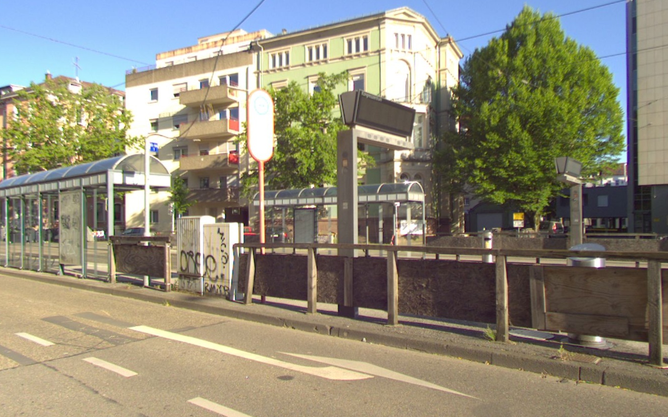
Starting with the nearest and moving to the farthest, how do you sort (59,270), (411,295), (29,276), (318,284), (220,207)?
(411,295) < (318,284) < (29,276) < (59,270) < (220,207)

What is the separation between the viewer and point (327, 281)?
7.26 m

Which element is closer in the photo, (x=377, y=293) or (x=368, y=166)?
(x=377, y=293)

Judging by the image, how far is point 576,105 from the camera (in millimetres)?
29206

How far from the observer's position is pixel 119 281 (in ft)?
38.8

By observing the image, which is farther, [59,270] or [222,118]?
[222,118]

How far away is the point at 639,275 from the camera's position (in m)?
4.83

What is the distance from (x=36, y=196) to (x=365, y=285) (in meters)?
12.8

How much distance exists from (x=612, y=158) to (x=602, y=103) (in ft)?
17.8

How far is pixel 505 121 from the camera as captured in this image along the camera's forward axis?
29140 millimetres

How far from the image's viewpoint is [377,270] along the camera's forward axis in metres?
6.67

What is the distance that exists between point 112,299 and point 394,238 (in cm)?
1257

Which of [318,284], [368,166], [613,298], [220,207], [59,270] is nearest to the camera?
[613,298]

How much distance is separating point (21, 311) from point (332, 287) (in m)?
5.58

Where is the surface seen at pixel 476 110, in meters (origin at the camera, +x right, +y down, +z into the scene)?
(9.60, -6.41, 34.32)

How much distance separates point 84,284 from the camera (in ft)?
36.7

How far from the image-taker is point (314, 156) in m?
30.2

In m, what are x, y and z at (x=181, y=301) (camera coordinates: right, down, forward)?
(-2.71, 1.60, 8.71)

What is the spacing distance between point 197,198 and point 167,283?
100.0 ft

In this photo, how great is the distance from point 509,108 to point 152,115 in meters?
31.2

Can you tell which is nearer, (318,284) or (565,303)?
(565,303)

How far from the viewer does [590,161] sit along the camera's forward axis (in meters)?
32.8

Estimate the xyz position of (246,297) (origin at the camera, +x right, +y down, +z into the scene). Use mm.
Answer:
(-1524, 1495, 8565)
